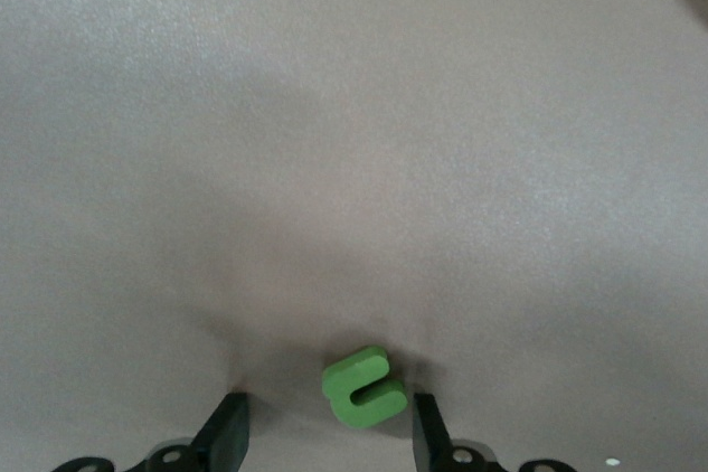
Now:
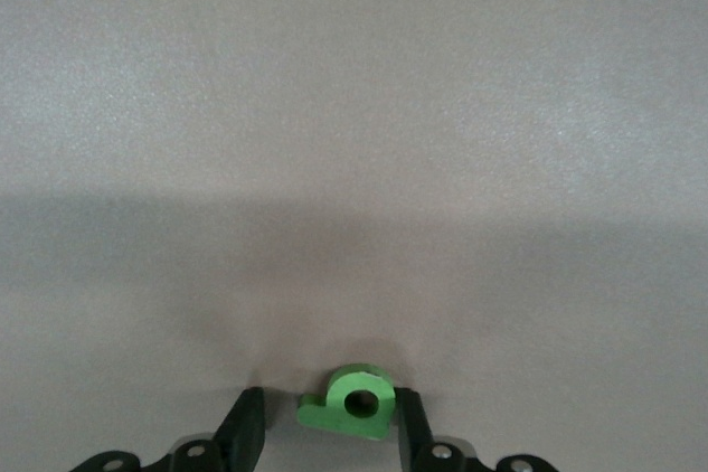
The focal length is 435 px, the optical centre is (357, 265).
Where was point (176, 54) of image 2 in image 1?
[143, 279]
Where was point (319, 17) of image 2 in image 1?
[281, 301]
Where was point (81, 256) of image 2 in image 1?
out of view
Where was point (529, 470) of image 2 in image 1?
on the gripper
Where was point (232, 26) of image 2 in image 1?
[202, 278]
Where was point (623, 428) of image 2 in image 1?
out of view
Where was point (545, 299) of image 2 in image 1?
out of view
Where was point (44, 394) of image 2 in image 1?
out of view
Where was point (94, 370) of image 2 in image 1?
out of view
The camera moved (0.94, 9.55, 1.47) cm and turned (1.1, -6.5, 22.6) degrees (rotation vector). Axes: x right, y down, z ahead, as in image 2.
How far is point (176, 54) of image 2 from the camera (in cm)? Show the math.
In image 1: (143, 279)
Lens distortion: small
Corrected for the turn = (143, 279) rotated by (-1.1, 6.5, -22.6) degrees = (222, 355)
Parallax in y = 355 - 54 = 301 px
Pixels from centre = 355 - 265 = 90 px
Depth = (focal length * move down - pixels from centre * move ahead) / parallax = (435 * 9.55 - 90 * 1.47) / 301 = (4154.25 - 132.3) / 301 = 4021.95 / 301 = 13.4 cm
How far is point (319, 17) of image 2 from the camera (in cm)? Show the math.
In image 1: (281, 301)
Lens distortion: small
Corrected for the turn = (281, 301) rotated by (-1.1, 6.5, -22.6) degrees = (351, 325)
Parallax in y = 325 - 17 = 308 px
Pixels from centre = 325 - 265 = 60 px
Depth = (focal length * move down - pixels from centre * move ahead) / parallax = (435 * 9.55 - 60 * 1.47) / 308 = (4154.25 - 88.2) / 308 = 4066.05 / 308 = 13.2 cm
